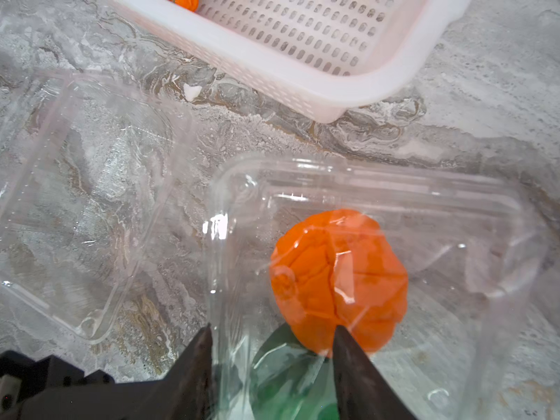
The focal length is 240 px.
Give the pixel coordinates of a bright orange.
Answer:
[337, 280]

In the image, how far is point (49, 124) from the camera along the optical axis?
0.838 feet

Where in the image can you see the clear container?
(405, 189)

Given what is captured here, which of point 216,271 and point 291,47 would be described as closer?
point 216,271

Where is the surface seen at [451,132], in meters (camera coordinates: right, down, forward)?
(0.144, -0.062, 0.206)

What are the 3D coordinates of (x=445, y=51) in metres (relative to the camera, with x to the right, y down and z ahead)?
(0.148, -0.133, 0.217)

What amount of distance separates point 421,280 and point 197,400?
17.7cm

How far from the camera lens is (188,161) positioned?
22.9 centimetres

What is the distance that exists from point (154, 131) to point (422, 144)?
0.255m

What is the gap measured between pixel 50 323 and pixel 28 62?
0.961ft

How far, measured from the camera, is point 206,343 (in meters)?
0.091

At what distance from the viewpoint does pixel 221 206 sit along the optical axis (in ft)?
0.716

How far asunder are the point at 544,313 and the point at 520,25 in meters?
0.223

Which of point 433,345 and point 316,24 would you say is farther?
point 316,24

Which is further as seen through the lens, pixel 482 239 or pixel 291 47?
pixel 291 47

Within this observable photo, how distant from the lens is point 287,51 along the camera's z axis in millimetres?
228

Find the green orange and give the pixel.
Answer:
(292, 378)

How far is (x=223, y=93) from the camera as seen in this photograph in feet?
0.774

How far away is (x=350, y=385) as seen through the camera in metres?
0.078

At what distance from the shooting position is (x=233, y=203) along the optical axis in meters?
0.217
